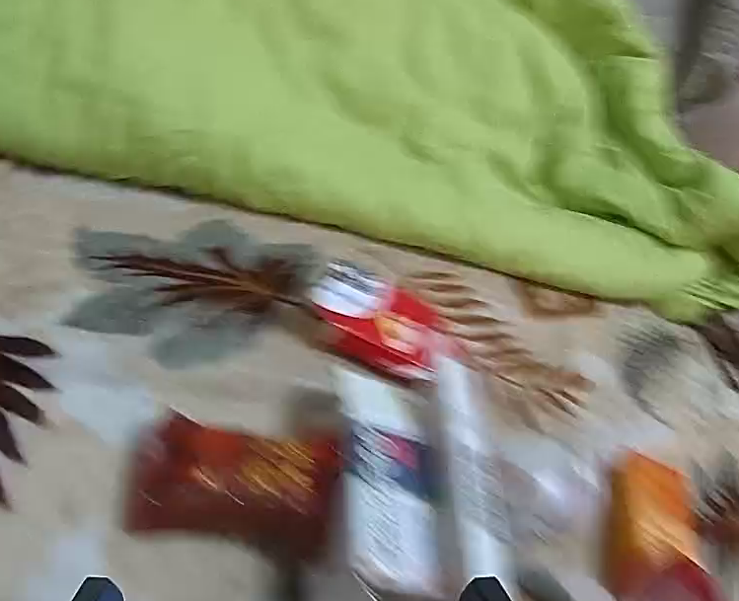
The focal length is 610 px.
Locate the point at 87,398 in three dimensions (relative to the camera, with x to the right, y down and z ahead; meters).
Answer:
(-0.109, 0.035, 0.215)

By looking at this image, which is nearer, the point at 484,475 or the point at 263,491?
the point at 263,491

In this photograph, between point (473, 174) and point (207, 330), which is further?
point (473, 174)

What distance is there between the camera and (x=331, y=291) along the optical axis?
0.308 m

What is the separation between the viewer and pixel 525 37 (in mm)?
587

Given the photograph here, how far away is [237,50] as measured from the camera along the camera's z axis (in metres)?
0.404

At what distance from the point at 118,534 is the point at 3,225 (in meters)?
0.193

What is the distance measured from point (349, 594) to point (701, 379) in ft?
1.618

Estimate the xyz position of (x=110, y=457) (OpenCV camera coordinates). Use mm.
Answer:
(-93, 54, 199)

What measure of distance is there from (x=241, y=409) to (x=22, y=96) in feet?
0.804

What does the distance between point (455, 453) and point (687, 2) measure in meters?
0.908

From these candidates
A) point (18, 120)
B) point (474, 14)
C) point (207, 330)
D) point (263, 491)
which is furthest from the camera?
point (474, 14)

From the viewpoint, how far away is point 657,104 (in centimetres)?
62.7

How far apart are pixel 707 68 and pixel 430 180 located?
0.658 meters

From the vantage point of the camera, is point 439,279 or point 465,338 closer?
point 465,338

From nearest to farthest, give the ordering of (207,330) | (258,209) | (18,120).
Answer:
(207,330)
(18,120)
(258,209)

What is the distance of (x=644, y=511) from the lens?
0.947ft

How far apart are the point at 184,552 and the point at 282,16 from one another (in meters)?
0.395

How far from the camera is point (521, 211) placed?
505mm

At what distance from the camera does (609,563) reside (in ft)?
0.905

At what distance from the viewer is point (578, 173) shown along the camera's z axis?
0.599 metres

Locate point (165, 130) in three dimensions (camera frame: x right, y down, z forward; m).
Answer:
(-0.122, -0.110, 0.355)

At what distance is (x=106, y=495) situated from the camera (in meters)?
0.185
